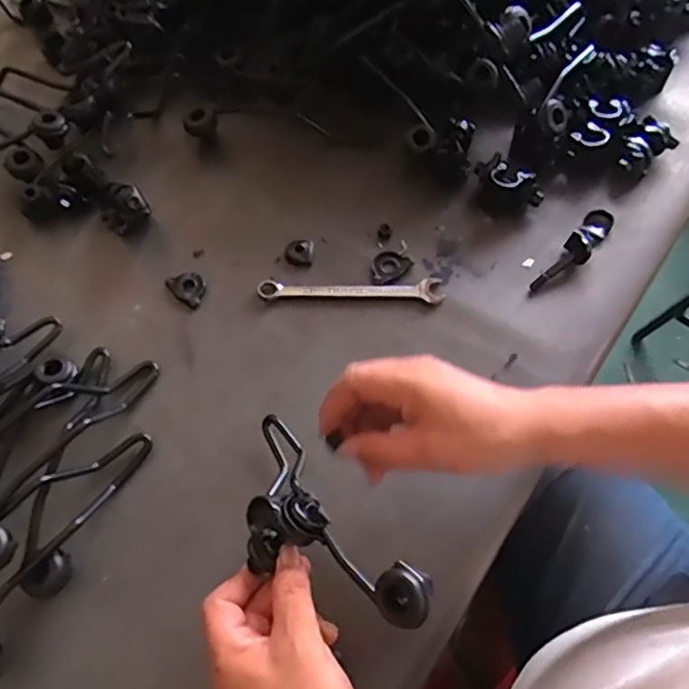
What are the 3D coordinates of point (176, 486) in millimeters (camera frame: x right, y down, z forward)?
(-135, 114, 487)

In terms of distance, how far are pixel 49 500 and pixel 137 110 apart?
42.6cm

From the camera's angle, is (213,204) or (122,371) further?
(213,204)

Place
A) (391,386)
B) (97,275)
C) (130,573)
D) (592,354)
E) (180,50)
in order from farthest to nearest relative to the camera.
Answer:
(180,50) > (97,275) > (592,354) > (130,573) > (391,386)

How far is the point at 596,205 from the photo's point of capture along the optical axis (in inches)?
22.69

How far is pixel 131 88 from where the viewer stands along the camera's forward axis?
66.2 centimetres

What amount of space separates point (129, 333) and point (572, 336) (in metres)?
0.390

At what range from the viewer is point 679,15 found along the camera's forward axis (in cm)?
64.3

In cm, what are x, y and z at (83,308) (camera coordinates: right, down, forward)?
(-24.1, -3.3, 56.0)

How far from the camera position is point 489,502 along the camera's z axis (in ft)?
1.429

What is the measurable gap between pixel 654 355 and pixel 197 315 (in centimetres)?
111.7

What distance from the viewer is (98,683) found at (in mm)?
431

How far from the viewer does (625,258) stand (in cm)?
54.9

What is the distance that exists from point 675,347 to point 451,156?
93.0cm

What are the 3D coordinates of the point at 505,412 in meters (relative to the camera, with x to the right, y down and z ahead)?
(0.101, 0.043, 0.380)

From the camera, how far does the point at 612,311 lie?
52.5 centimetres

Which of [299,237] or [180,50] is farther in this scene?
[180,50]

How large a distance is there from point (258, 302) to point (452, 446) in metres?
0.252

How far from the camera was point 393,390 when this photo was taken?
1.245 feet

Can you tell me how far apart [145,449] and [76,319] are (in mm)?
150

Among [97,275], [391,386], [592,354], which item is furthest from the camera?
[97,275]

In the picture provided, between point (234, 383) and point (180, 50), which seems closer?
point (234, 383)

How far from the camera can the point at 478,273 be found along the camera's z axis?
1.835 ft
